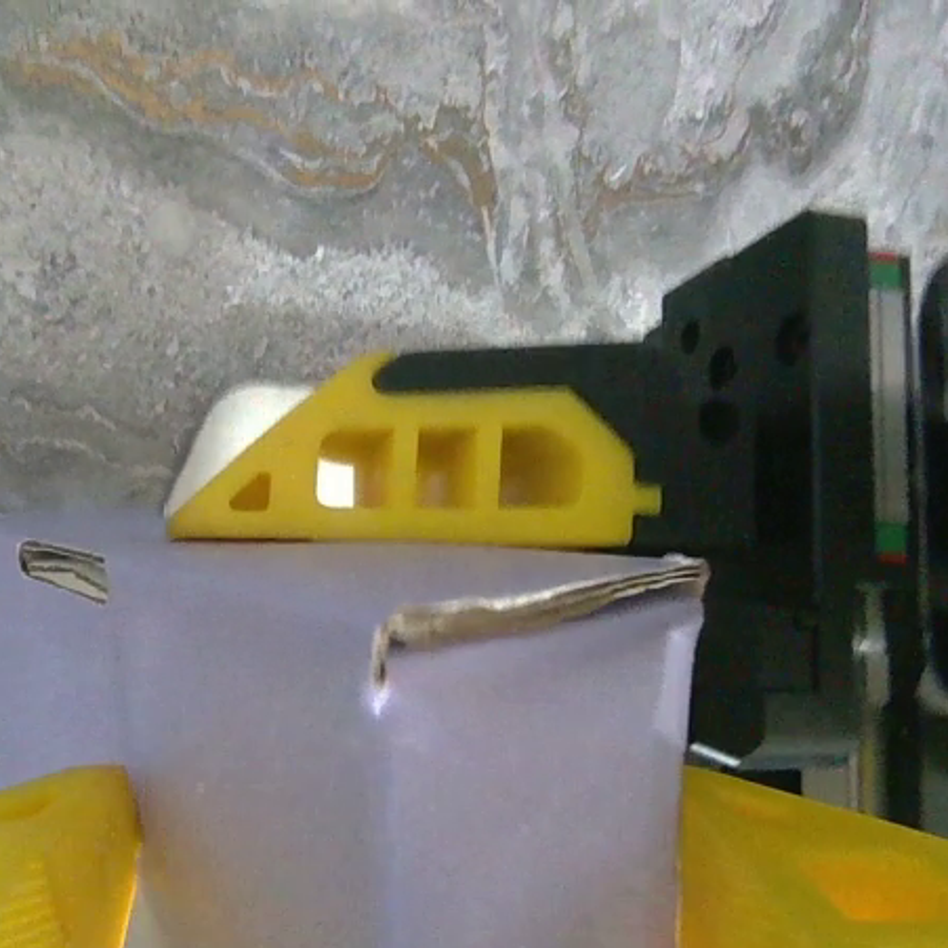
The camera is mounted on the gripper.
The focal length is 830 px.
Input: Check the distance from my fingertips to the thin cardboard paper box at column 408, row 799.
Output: 3.1 centimeters.
